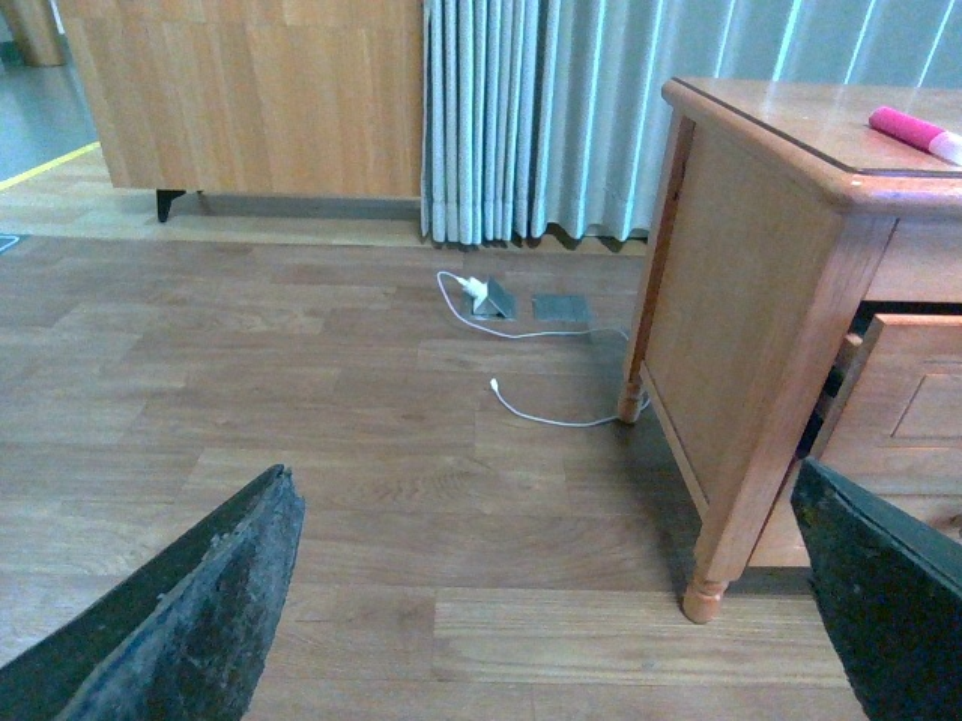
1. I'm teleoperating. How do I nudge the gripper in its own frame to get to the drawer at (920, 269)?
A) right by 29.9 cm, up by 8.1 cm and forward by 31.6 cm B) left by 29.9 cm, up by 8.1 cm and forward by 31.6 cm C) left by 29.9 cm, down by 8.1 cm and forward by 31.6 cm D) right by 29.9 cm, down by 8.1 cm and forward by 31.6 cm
D) right by 29.9 cm, down by 8.1 cm and forward by 31.6 cm
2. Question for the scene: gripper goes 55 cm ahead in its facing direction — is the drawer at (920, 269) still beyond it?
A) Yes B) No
B) No
